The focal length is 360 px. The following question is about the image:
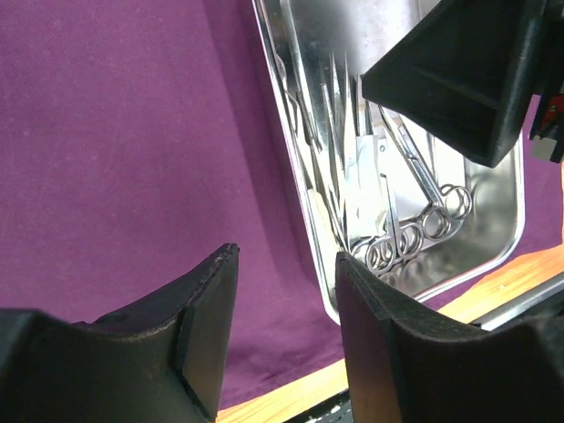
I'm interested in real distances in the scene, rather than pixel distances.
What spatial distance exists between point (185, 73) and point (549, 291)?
1.270 feet

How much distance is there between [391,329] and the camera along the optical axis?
0.235 ft

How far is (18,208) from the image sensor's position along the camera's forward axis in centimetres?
17.7

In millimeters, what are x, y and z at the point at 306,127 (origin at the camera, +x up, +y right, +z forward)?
(52, 15, 218)

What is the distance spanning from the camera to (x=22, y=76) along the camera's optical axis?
16.7cm

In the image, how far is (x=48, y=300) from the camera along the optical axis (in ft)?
0.62

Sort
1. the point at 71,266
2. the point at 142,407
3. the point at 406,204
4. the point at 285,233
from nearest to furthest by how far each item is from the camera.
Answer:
the point at 142,407
the point at 71,266
the point at 285,233
the point at 406,204

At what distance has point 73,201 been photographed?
0.607 feet

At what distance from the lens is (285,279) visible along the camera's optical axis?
0.779ft

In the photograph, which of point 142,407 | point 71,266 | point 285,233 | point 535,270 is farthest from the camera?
point 535,270

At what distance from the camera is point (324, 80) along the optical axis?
0.717ft

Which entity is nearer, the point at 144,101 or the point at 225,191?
the point at 144,101

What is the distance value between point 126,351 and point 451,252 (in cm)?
26.6

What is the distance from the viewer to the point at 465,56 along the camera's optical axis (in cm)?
13.2

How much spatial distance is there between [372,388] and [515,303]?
0.32 metres

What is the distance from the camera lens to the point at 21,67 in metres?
0.17

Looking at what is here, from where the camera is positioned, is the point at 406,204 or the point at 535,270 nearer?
the point at 406,204

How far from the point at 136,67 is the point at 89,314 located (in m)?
0.14

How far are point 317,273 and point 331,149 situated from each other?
0.268 feet

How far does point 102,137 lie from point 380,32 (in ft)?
0.58

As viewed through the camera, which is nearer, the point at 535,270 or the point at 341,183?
the point at 341,183

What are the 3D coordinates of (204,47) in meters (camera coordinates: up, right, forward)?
(0.088, -0.042, 0.192)

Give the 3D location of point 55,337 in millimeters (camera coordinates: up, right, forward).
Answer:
(-14, -25, 40)
